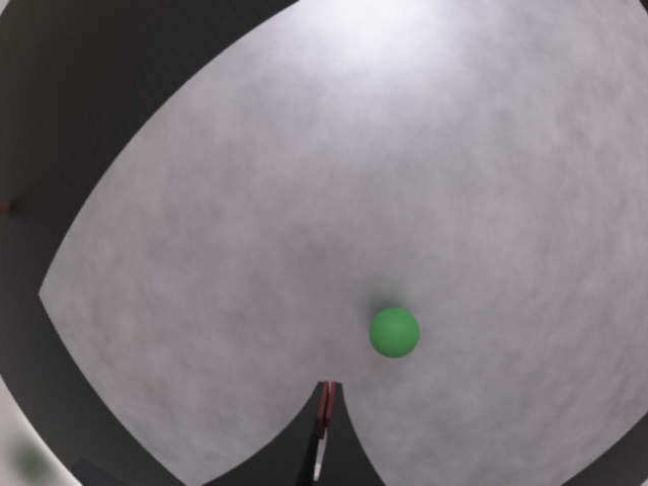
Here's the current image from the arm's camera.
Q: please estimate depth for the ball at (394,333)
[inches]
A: 8 inches.
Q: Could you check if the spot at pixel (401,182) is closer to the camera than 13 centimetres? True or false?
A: False.
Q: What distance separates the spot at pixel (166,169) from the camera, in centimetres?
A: 26 centimetres.
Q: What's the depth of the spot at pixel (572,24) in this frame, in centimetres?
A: 17 centimetres.
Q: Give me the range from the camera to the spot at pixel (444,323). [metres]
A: 0.25 metres.
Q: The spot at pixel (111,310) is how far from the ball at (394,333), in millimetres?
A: 342 millimetres.
